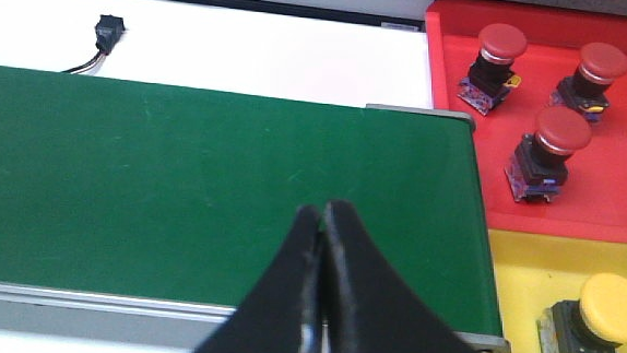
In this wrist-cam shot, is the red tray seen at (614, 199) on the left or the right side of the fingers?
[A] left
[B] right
B
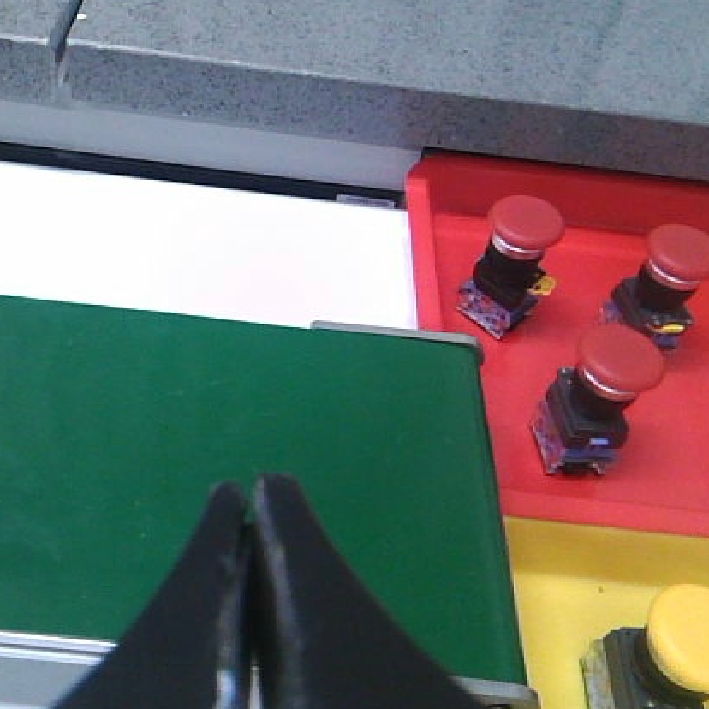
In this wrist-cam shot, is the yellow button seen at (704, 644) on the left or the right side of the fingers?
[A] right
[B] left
A
